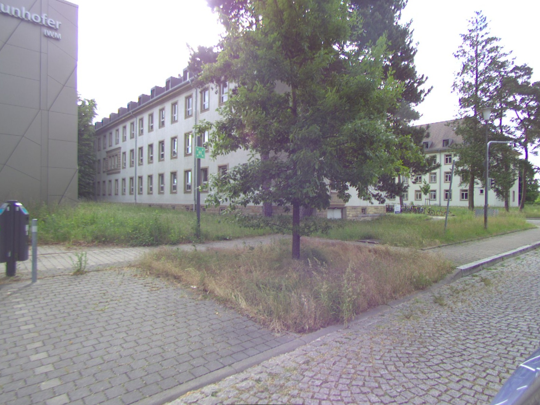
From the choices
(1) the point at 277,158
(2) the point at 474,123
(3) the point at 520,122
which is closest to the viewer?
(1) the point at 277,158

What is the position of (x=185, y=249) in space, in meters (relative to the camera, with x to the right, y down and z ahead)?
(-2.37, 1.28, 9.36)

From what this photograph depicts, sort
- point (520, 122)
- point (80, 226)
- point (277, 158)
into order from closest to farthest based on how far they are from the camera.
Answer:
point (277, 158) < point (80, 226) < point (520, 122)

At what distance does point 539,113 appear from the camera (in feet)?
129

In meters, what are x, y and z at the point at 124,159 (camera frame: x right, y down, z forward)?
(-19.96, -5.72, 45.18)

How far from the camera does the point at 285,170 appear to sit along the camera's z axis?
21.9 feet

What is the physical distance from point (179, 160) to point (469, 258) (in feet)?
93.6

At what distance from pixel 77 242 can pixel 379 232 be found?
389 inches

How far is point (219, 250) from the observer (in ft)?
28.6

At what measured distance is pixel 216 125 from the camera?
756cm

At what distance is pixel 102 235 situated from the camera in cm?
1024

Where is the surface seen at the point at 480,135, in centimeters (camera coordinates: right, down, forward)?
(2501, -769, 4051)

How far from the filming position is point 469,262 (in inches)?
309

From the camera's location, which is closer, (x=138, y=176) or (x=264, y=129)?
(x=264, y=129)

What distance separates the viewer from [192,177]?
101 ft

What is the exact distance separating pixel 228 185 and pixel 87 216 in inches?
274

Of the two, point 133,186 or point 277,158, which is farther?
point 133,186

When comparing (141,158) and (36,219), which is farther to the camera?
(141,158)

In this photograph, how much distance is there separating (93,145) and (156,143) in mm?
16180

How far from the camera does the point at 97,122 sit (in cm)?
5690

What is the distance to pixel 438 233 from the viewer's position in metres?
11.8

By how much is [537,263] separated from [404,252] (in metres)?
3.54

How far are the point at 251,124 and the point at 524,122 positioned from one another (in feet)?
144
